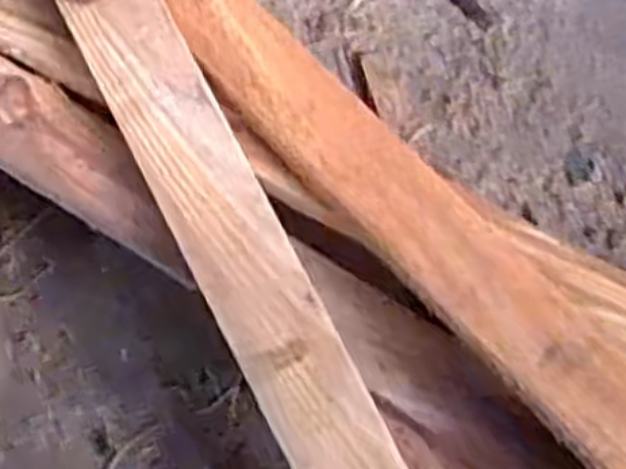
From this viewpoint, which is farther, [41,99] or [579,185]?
[579,185]

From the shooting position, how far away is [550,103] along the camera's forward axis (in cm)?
52.7

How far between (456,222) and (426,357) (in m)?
0.067

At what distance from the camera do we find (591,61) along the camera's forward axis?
53.3 cm

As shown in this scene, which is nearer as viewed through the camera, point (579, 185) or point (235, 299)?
point (235, 299)

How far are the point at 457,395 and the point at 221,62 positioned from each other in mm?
181

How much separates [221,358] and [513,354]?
0.472 feet

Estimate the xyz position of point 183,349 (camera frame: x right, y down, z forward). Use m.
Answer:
(-0.064, 0.055, 0.485)

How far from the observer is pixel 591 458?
40.4 centimetres

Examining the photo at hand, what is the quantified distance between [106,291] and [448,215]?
0.576 ft

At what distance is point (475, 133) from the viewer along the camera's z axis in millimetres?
523

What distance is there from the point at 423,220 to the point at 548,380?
0.079 m

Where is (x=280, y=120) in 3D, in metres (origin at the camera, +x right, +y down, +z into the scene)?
(-0.015, -0.050, 0.430)

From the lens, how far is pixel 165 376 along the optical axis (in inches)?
19.07

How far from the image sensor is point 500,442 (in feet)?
1.497

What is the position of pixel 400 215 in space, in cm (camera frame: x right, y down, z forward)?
(3.6, -0.9, 42.0)

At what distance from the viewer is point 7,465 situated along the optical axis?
474 millimetres

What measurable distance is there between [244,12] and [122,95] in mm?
70

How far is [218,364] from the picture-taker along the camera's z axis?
48.1 centimetres

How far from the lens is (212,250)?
41.7 cm
